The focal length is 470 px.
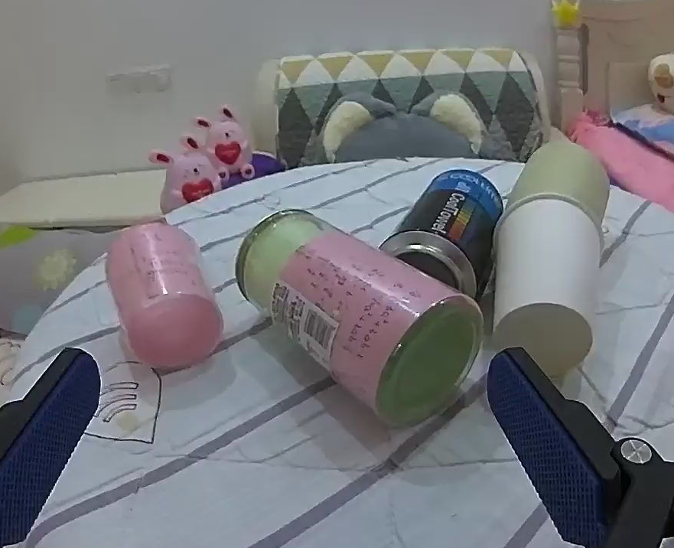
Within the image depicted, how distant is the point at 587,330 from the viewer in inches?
8.01

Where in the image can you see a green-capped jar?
[363,316]

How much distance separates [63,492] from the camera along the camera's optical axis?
0.567ft

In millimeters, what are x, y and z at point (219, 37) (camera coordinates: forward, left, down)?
(1207, 333, -679)

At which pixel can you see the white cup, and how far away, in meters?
(545, 278), 0.217 meters

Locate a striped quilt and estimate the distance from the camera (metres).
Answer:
[301,515], 0.171 metres

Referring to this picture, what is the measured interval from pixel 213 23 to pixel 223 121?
1.511ft

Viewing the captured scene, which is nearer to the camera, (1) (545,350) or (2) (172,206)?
(1) (545,350)

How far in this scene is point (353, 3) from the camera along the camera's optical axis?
3.689ft

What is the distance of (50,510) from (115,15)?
1472mm

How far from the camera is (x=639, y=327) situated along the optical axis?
24.4 cm

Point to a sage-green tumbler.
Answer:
[568, 171]

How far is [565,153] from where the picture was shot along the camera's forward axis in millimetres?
322

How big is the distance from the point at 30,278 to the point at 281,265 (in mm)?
1029

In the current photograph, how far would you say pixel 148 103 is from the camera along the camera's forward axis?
1.337 m

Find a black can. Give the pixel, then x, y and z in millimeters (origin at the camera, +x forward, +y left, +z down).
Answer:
(445, 225), at (263, -62, -27)

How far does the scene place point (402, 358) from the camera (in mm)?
184

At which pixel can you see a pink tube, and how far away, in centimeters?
(164, 293), 23.1 centimeters

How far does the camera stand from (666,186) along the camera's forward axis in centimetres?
78.0

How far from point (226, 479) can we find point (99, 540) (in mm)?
62

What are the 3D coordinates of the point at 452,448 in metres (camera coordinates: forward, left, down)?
(0.197, -0.052, 0.078)

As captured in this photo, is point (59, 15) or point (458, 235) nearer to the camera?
point (458, 235)

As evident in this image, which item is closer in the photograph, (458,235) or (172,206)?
(458,235)
